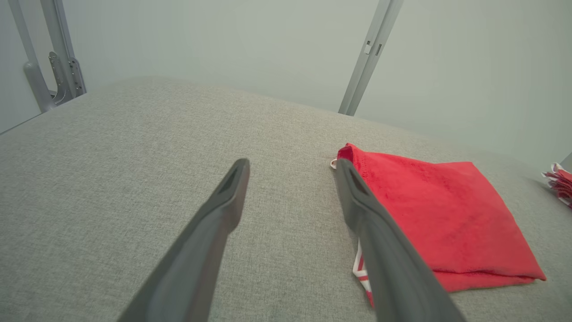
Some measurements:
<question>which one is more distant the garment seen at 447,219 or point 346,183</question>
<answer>the garment seen at 447,219</answer>
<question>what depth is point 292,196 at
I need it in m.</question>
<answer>0.247 m</answer>
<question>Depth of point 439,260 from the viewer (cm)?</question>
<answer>20.0 cm</answer>
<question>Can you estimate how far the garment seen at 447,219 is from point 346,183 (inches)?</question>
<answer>8.1 in</answer>
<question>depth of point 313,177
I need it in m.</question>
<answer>0.278 m</answer>
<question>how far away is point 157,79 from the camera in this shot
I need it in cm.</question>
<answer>45.2 cm</answer>
